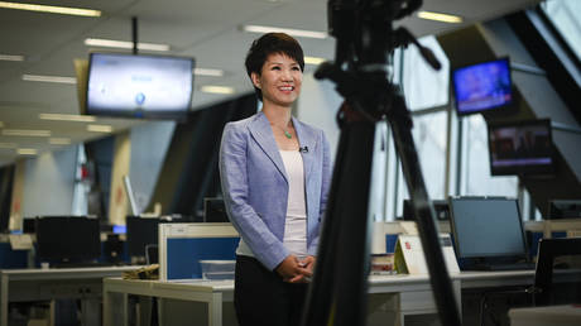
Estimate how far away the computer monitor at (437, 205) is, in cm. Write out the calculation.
Edge pixels: (402, 210), (449, 210)
Physical span: about 31.4 cm
Apparent span = 449 - 402 = 47 px
Focal length: about 740 px
Depth = focal length * physical span / apparent span = 740 * 31.4 / 47 = 494.4 cm
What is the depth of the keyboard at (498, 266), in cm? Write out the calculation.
Edge pixels: (461, 268), (534, 265)
Physical span: about 39.4 cm
Apparent span = sqrt((534 - 461)^2 + (268 - 265)^2) = 73 px
Depth = focal length * physical span / apparent span = 740 * 39.4 / 73 = 399.4 cm
